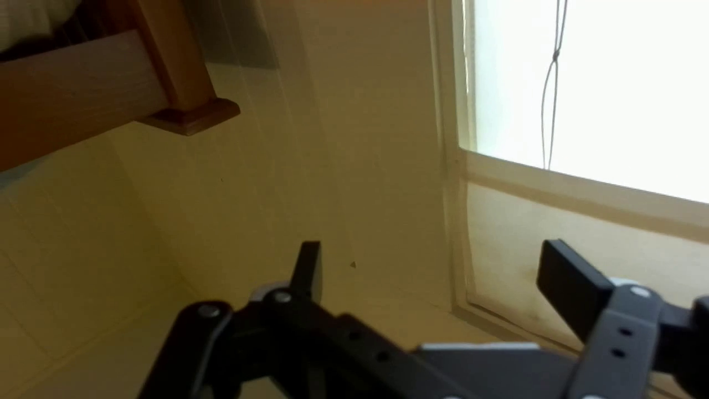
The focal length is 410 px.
Camera distance of the spot at (307, 95), in centimeters? Roughly is fine. Digits only. -> 44
distance camera the spot at (34, 82)
Give it in centimeters. Roughly is fine. Digits only. -> 33
How far is the spot at (287, 142) from me, looking through this camera, in centimeters? Roughly is fine. Digits only. -> 53
If I'm looking through this camera, how far away is the spot at (660, 204), in centimeters? Roughly is fine. Digits only. -> 25
